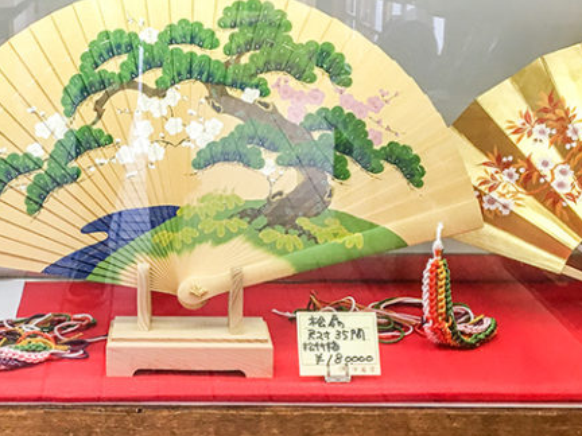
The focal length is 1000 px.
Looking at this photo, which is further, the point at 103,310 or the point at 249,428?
the point at 103,310

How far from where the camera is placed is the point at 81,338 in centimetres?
152

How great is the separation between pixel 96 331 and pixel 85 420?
24cm

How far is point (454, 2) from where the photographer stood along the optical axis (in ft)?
5.69

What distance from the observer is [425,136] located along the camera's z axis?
4.92 feet

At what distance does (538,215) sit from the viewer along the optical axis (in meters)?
1.64

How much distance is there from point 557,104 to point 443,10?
0.83ft

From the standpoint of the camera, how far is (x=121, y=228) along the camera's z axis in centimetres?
147

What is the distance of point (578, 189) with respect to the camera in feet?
5.40

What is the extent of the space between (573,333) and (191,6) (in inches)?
31.2

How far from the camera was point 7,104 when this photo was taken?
4.61 feet

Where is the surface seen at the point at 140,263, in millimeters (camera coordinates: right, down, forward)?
(-224, 68, 1477)

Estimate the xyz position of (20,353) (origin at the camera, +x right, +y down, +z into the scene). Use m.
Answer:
(-0.39, 0.20, 1.43)

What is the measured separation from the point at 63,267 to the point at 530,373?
69cm

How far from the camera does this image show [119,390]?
1.38m

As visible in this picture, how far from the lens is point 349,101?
1479 millimetres

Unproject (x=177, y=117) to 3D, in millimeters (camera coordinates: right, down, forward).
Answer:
(-166, -146, 1444)

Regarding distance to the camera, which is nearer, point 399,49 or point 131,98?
point 131,98

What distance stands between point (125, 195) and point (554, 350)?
0.69m

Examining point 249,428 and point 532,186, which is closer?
point 249,428

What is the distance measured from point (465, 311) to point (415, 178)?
282 millimetres
